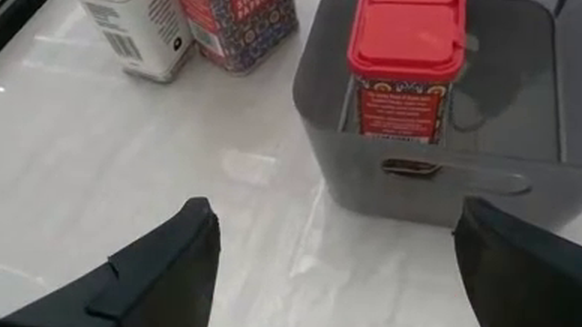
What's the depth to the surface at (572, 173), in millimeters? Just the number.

185

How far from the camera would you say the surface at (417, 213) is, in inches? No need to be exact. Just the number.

10

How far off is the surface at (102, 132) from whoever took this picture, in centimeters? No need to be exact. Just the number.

34

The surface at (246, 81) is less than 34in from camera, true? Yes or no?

Yes

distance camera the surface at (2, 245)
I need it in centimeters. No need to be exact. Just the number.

30

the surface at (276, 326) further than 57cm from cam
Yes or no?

No

